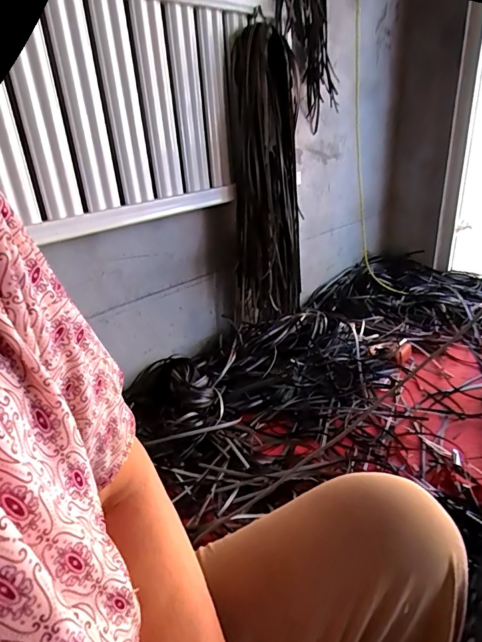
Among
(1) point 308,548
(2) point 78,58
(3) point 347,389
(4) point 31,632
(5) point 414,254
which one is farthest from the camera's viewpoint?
(5) point 414,254

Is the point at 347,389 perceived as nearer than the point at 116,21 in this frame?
No

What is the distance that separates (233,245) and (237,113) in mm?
394

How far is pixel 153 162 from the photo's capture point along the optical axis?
1.114m

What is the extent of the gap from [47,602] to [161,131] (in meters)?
1.150

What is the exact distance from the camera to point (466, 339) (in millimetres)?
1525

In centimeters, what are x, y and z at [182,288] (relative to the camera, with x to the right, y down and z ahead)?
(-19.5, -10.8, 136.7)

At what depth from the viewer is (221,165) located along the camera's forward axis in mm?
1258

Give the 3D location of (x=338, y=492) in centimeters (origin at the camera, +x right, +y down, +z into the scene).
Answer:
(8.8, 15.6, 37.3)

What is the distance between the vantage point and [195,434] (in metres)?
1.106

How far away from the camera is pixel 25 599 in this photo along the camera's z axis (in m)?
0.146

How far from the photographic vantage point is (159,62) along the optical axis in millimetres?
1083

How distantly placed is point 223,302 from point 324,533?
116.1cm

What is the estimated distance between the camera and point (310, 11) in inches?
59.77

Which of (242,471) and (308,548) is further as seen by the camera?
(242,471)

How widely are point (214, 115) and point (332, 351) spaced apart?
0.825 m

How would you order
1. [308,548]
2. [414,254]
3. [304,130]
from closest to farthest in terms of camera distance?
[308,548]
[304,130]
[414,254]

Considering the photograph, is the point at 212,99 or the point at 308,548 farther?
the point at 212,99

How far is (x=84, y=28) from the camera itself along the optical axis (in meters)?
0.928

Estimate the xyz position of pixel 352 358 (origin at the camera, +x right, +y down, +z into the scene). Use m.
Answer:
(0.373, 0.124, 1.376)

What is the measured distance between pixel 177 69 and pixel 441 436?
1.226m

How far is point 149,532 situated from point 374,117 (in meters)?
2.240

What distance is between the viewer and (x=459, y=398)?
1.276 metres
